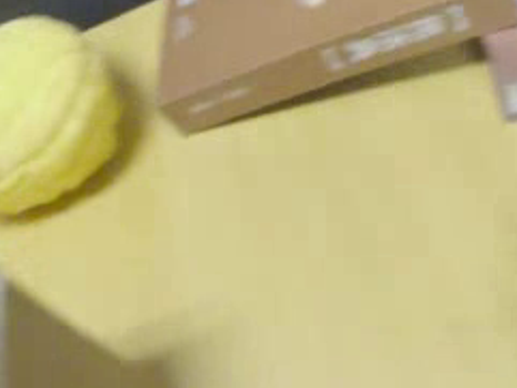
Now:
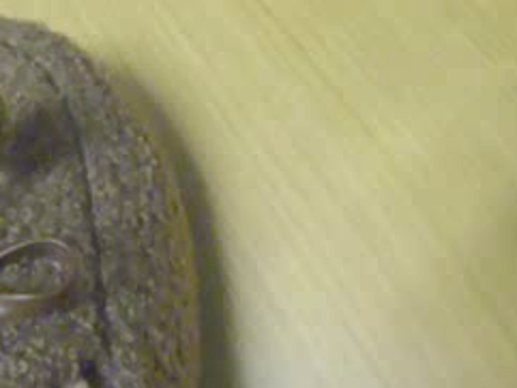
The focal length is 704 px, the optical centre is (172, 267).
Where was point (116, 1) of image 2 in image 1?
out of view
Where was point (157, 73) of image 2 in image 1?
out of view
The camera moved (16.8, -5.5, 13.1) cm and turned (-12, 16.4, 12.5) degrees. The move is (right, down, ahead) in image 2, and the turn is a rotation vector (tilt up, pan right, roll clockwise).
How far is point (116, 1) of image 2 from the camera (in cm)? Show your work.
Match in image 1: out of view, so can't triangulate
Depth ≈ 24.7 cm
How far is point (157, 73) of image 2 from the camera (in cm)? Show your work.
Match in image 1: out of view, so can't triangulate
Depth ≈ 23.3 cm
